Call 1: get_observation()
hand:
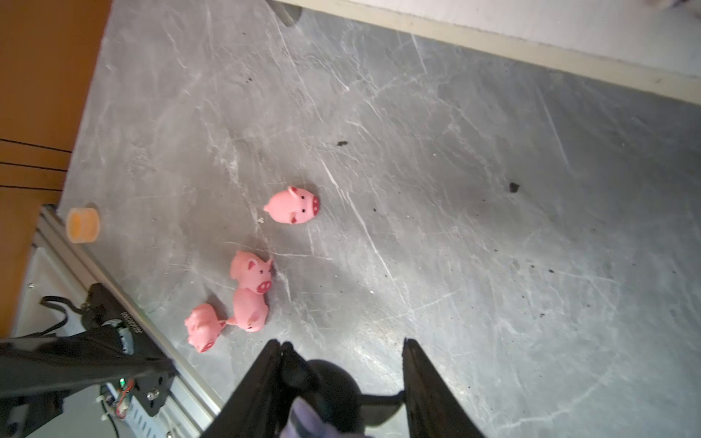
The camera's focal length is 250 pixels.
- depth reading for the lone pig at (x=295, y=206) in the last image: 9 in
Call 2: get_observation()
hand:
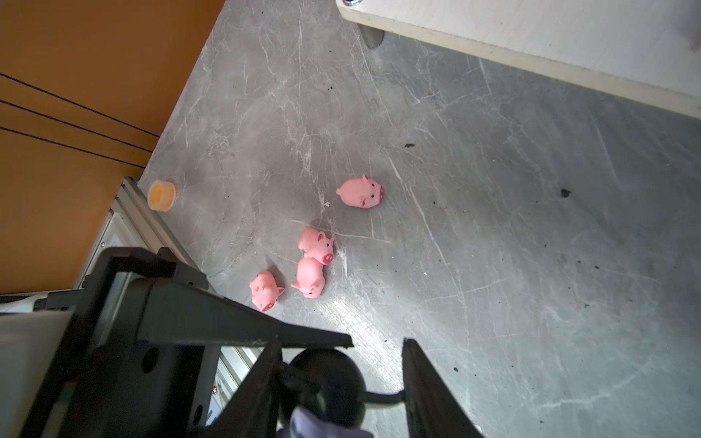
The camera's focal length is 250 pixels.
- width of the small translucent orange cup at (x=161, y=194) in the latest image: 2 in
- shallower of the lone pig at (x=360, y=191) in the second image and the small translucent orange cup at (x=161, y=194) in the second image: the lone pig
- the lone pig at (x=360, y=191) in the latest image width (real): 2 in
